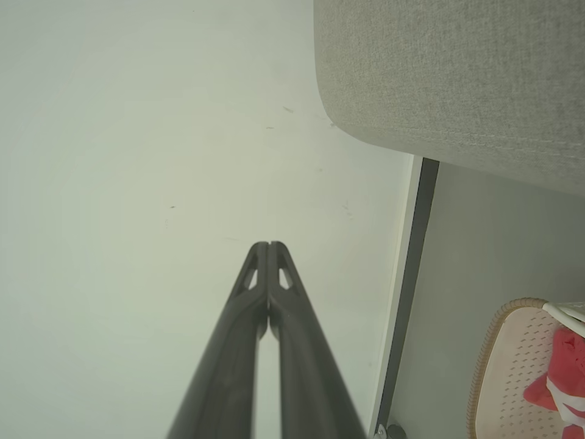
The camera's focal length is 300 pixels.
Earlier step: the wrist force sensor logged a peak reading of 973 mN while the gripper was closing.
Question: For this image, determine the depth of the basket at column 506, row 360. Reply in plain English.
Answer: I'd estimate 40.4 cm.

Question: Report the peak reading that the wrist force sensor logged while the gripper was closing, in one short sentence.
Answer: The peak reading was 973 mN.

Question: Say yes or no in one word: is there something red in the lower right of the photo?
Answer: Yes

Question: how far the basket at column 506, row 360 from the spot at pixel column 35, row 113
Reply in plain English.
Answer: That's roughly 85.3 cm.

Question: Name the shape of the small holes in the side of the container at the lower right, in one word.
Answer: Round

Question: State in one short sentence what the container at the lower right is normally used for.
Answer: It is normally used for holding and carrying things.

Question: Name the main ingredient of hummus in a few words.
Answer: Chickpeas

